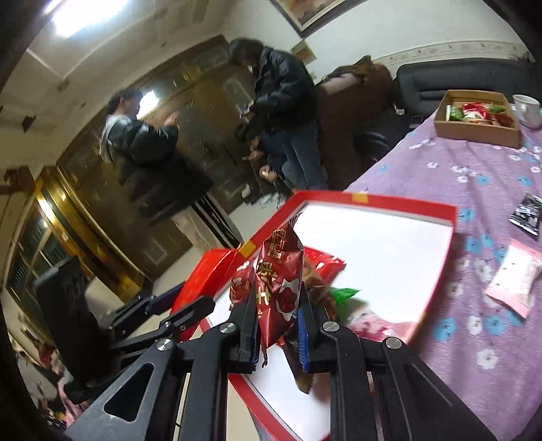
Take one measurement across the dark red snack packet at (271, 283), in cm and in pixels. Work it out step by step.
True span ≈ 2.1 cm
Edge pixels: (254, 282), (300, 287)
Span in pixels = √((300 - 254)² + (287 - 282)²) = 46 px
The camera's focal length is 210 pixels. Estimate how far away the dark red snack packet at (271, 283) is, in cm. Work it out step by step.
Distance = focal length · true span / span in pixels = 210 · 2.1 / 46 = 9.6 cm
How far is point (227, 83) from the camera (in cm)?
247.0
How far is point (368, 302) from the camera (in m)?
0.175
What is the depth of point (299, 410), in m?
0.126
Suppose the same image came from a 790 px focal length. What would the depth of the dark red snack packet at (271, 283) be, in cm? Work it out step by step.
Distance = focal length · true span / span in pixels = 790 · 2.1 / 46 = 36.1 cm
